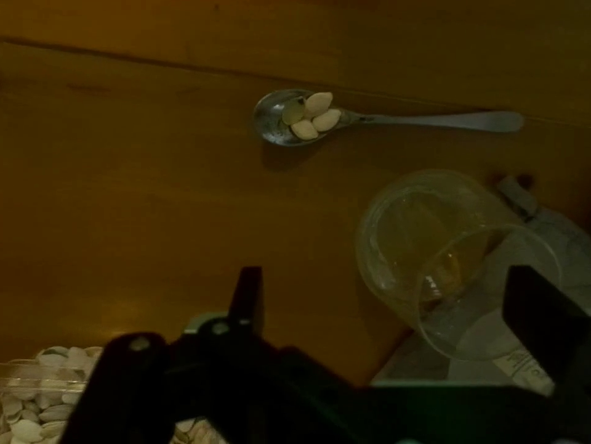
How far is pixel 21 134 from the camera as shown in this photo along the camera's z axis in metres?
0.268

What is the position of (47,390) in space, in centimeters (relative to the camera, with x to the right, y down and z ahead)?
(-15.6, 10.6, 28.6)

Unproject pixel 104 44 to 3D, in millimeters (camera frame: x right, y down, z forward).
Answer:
(-107, -100, 257)

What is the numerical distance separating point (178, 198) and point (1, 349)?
0.162m

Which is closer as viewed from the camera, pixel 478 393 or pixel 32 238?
pixel 478 393

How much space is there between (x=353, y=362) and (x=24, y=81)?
28.2cm

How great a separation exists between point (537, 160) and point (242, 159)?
0.650ft

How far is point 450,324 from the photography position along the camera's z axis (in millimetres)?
325

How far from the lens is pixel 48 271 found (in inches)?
11.62

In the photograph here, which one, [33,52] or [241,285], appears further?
[33,52]

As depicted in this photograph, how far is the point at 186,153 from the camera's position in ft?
0.919

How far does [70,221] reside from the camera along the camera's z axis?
287 mm

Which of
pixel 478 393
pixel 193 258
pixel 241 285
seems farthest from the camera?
pixel 193 258

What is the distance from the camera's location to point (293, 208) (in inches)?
11.71

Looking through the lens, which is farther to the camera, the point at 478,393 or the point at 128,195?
the point at 128,195

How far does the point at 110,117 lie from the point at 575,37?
0.291m

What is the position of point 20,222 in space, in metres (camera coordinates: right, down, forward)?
(-0.171, 0.001, 0.284)

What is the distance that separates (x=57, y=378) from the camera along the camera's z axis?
0.941 feet

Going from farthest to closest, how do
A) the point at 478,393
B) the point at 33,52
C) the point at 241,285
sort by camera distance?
the point at 33,52, the point at 241,285, the point at 478,393

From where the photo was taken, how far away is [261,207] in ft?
0.969

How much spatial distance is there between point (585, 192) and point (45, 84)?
0.354 m

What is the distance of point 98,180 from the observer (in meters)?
0.280

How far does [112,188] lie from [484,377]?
0.851 ft
